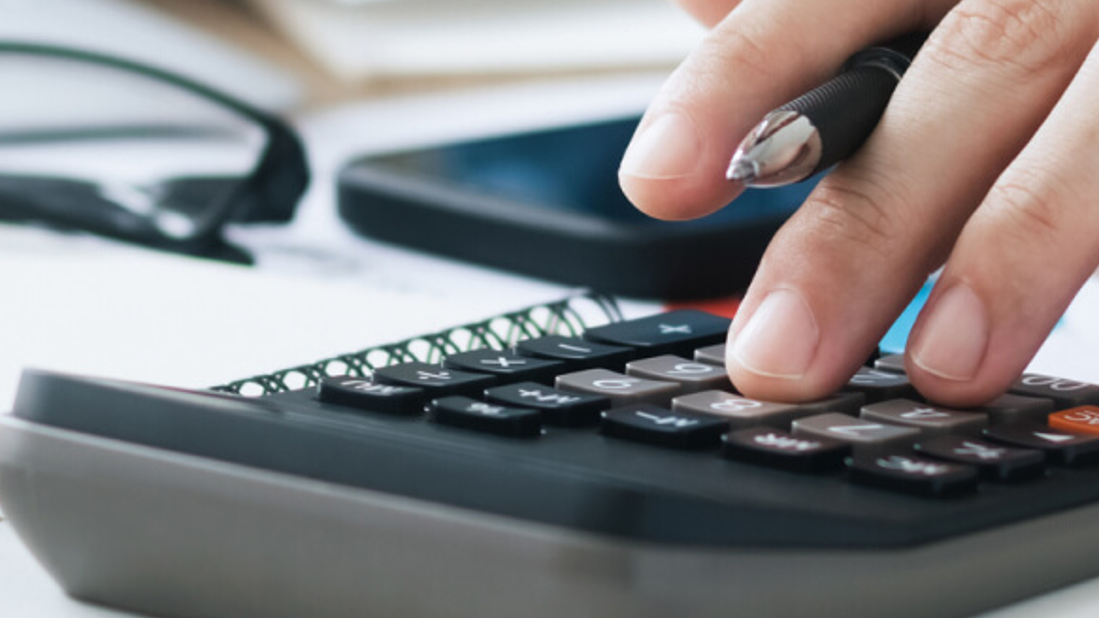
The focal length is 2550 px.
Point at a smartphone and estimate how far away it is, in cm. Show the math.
Position in the image: (560, 213)
Endpoints: (336, 178), (766, 243)
Apparent span = √((766 − 336)² + (243 − 178)²) = 435 px
Physical span ≈ 6.5 cm
Distance from the camera = focal length × physical span ÷ apparent span = 2550 × 6.5 ÷ 435 = 38.1 cm
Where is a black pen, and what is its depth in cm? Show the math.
Position in the image: (826, 117)
Endpoints: (738, 181), (928, 36)
Apparent span = √((928 − 738)² + (181 − 36)²) = 239 px
Physical span ≈ 2.3 cm
Distance from the camera = focal length × physical span ÷ apparent span = 2550 × 2.3 ÷ 239 = 24.5 cm
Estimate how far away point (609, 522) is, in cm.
17.5
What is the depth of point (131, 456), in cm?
19.0
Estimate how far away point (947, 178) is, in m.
0.245
